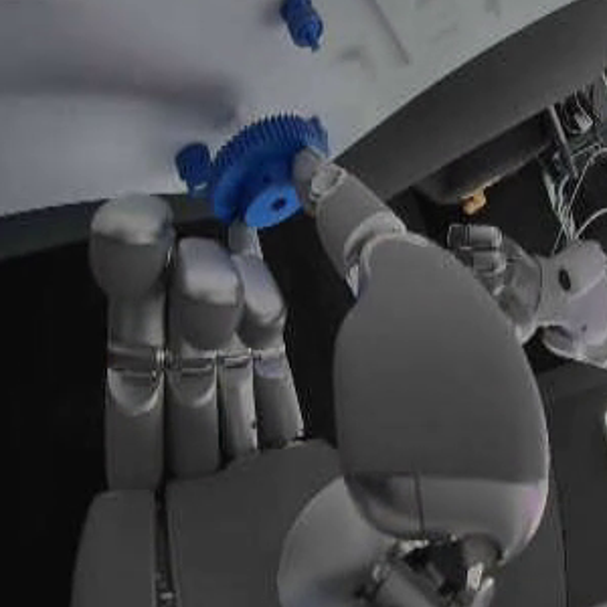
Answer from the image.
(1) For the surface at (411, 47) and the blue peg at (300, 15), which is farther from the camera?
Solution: The surface at (411, 47)
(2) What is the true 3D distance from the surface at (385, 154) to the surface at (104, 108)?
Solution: About 338 millimeters
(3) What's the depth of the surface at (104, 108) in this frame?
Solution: About 87 millimeters
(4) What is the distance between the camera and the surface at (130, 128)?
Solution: About 106 millimeters
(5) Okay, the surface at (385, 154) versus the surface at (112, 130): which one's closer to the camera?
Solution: The surface at (112, 130)
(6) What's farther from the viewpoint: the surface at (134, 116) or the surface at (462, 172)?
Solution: The surface at (462, 172)
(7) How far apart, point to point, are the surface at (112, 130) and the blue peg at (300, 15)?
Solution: About 94 millimeters
